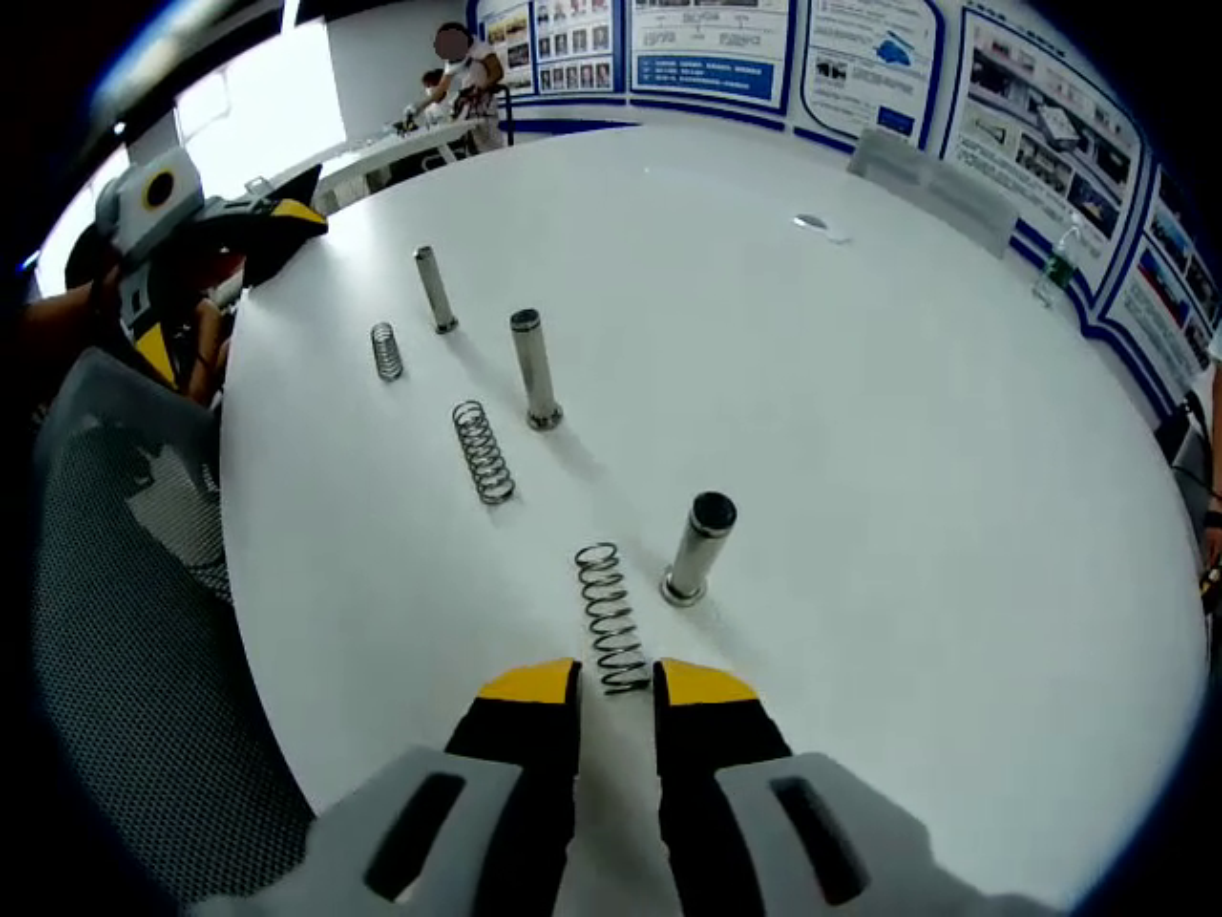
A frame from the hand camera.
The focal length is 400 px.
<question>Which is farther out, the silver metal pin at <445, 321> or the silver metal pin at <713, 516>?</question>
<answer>The silver metal pin at <445, 321>.</answer>
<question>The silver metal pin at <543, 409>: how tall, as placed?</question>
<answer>About 5.8 centimetres.</answer>
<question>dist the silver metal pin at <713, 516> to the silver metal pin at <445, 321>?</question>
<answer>About 21.4 centimetres.</answer>
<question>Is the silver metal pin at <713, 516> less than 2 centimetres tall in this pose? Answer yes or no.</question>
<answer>No.</answer>
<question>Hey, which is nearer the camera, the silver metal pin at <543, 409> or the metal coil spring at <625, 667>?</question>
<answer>The metal coil spring.</answer>
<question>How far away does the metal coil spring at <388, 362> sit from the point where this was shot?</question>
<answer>About 20.8 centimetres.</answer>
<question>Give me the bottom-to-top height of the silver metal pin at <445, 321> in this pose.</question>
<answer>About 5.6 centimetres.</answer>
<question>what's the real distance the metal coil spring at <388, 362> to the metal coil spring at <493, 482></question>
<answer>About 11.8 centimetres.</answer>
